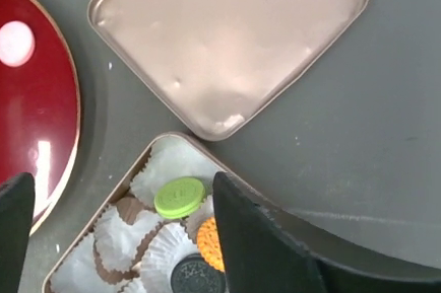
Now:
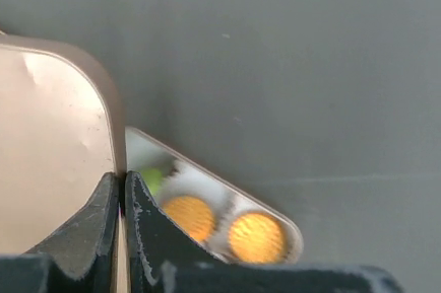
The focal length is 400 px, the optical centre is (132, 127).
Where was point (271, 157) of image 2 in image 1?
[330, 187]
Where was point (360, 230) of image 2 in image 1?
hidden
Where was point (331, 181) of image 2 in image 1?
[397, 225]
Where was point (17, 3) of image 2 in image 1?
out of view
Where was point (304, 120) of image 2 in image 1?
[375, 150]
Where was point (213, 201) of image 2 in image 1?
hidden
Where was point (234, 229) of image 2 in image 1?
hidden
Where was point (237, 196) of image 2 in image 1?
hidden
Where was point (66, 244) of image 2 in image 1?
on the gripper
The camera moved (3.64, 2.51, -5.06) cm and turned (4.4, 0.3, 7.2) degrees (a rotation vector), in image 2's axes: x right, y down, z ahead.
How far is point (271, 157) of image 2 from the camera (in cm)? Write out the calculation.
Match in image 1: (330, 187)
Lens distortion: small
Without the rotation = (330, 187) rotated by (-4.4, -0.3, -7.2) degrees = (338, 193)
Disparity in x = 338 - 271 = 67 px
Pixels from centre = 338 - 132 = 206 px
Depth = (focal length · move right - pixels from centre · move ahead) / disparity = (400 · 3.64 - 206 · (-5.06)) / 67 = (1456 - (-1042.36)) / 67 = 2498.36 / 67 = 37.3 cm
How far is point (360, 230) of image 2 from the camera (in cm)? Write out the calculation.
Match in image 1: hidden, so can't triangulate
Estimated depth ≈ 34.2 cm
